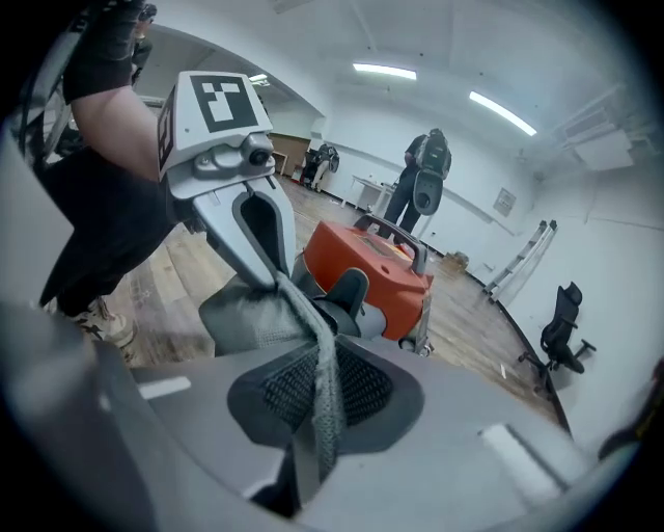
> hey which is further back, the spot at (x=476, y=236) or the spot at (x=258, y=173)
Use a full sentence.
Comparing the spot at (x=476, y=236) with the spot at (x=258, y=173), the object at greater depth is the spot at (x=476, y=236).
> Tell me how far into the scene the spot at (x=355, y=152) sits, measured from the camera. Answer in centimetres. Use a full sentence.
The estimated depth of the spot at (x=355, y=152) from the camera is 354.1 cm.
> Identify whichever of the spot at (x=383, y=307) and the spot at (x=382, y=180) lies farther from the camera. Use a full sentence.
From the camera's viewpoint, the farther of the spot at (x=383, y=307) and the spot at (x=382, y=180) is the spot at (x=382, y=180).
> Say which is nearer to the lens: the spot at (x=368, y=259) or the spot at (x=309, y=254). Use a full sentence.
Checking the spot at (x=368, y=259) against the spot at (x=309, y=254), the one with less depth is the spot at (x=368, y=259).
